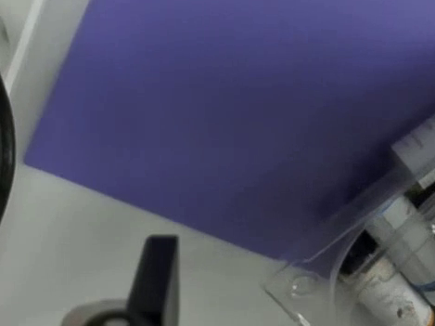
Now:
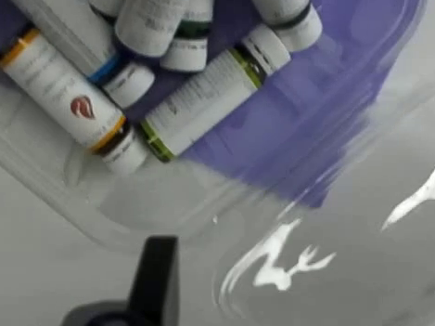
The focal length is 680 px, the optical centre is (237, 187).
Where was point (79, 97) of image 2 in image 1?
[405, 304]
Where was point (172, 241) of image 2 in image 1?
on the gripper
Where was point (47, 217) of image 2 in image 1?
out of view
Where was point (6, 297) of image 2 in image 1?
out of view
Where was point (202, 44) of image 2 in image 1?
out of view
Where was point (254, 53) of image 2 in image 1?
out of view
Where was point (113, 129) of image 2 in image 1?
out of view
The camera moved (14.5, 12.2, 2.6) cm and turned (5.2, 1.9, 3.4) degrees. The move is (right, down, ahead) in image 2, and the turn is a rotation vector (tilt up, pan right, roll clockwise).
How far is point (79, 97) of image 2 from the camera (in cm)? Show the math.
Same point in image 1: (405, 304)
Lens distortion: small
With the camera's turn undone = (405, 304) rotated by (-5.2, -1.9, -3.4) degrees = (393, 358)
Parallax in x = 393 - 79 = 314 px
Pixels from centre = 393 - 237 = 156 px
Depth = (focal length * move right - pixels from centre * move ahead) / parallax = (680 * 14.5 - 156 * 2.6) / 314 = (9860 - 405.6) / 314 = 9454.4 / 314 = 30.1 cm
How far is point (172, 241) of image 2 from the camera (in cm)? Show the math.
Same point in image 1: it moves with the camera, so can't triangulate
Depth ≈ 15.0 cm
